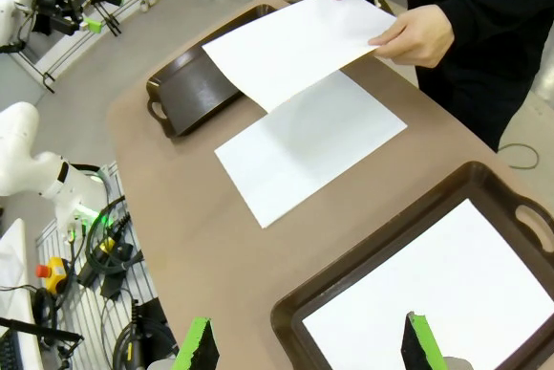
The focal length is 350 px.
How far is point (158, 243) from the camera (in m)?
0.61
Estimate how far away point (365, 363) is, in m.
0.43
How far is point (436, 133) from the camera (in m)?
0.54
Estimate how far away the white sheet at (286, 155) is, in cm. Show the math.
Actual span ≈ 29.4 cm
Opposite edges: (239, 189), (370, 96)
Span in the image = √((370 − 239)² + (189 − 96)²) = 161 px
Depth = focal length × actual span / span in the image = 350 × 29.4 / 161 = 63.9 cm
